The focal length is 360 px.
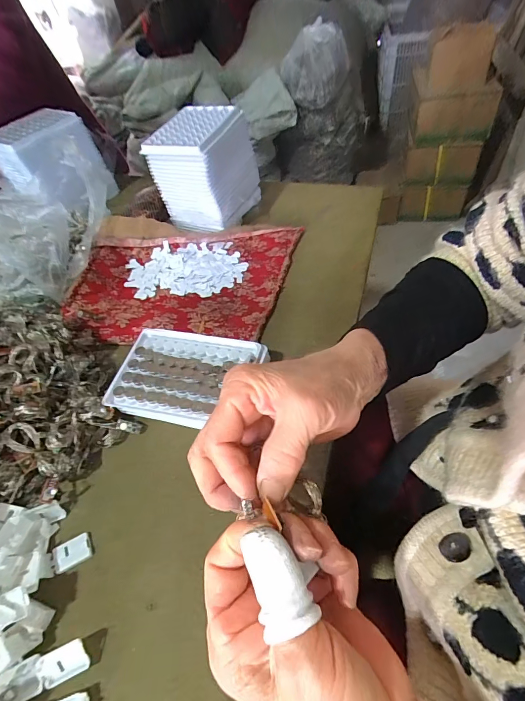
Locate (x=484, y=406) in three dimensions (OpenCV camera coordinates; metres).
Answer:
(0.163, 0.041, 0.263)

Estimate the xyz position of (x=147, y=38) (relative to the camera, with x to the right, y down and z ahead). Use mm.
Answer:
(-702, -1892, 2181)

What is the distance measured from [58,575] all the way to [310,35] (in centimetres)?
185.6

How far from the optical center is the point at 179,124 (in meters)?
0.493

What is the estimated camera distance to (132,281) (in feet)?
1.583

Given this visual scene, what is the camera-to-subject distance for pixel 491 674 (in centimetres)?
21.5

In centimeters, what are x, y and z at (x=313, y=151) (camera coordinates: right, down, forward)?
(22.4, -86.9, 156.7)

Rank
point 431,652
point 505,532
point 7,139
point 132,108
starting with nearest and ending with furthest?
point 505,532, point 431,652, point 7,139, point 132,108

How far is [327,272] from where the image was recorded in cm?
46.0

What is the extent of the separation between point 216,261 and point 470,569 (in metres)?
0.413

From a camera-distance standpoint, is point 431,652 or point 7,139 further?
point 7,139

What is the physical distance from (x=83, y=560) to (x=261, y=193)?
21.47 inches

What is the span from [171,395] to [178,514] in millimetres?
99

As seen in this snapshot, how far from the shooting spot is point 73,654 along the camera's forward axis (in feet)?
0.768

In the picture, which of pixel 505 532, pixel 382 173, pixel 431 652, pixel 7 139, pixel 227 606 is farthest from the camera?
pixel 382 173

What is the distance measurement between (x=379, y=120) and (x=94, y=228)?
2.500 metres

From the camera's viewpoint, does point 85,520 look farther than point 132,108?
No

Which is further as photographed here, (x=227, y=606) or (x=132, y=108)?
(x=132, y=108)

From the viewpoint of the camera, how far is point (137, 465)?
32.7 centimetres

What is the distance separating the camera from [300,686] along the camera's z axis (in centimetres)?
14.4

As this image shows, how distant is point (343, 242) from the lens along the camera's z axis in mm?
505

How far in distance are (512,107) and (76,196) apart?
181.1 cm

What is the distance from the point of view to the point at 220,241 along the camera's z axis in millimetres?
503
